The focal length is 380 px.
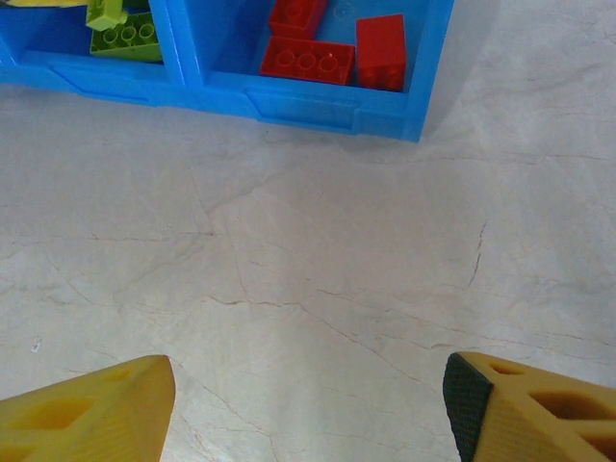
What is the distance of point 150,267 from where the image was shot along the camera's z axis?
283 mm

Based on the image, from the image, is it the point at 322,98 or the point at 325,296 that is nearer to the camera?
the point at 322,98

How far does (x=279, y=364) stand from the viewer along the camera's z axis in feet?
0.828

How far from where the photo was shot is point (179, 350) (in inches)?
10.46

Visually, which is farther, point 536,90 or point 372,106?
point 536,90

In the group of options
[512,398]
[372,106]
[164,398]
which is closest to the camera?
[512,398]

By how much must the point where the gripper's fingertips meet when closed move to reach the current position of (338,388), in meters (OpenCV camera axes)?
(0.021, 0.066, 0.150)

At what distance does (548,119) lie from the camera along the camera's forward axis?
258 millimetres

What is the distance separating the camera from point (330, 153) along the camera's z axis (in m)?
0.279

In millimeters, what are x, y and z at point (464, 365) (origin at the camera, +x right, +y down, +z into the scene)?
(36, 30, 83)

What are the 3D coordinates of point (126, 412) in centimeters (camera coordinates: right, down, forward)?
(-3.3, 3.4, 7.0)

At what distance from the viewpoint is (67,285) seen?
0.957ft

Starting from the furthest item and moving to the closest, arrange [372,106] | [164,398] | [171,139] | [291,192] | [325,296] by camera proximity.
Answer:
[171,139]
[291,192]
[325,296]
[372,106]
[164,398]

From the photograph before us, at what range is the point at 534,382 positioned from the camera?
0.239 feet

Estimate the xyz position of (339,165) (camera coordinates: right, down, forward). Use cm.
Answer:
(2.6, -4.9, 27.6)

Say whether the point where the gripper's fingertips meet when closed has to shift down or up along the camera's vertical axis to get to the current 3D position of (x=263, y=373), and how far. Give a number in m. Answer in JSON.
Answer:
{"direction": "down", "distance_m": 0.060}

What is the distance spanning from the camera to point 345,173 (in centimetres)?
27.4

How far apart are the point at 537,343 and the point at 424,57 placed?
181 mm

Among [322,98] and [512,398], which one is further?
[322,98]

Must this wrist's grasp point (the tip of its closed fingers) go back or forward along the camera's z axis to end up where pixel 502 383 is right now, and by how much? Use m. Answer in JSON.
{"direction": "back", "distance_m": 0.021}

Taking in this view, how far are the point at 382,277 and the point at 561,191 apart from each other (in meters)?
0.130

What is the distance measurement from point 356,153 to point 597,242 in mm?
165

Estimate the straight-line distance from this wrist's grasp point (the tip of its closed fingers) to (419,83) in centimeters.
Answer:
16.9

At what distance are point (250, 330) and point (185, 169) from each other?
135 millimetres

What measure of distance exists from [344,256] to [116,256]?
174 mm

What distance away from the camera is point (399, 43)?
250 millimetres
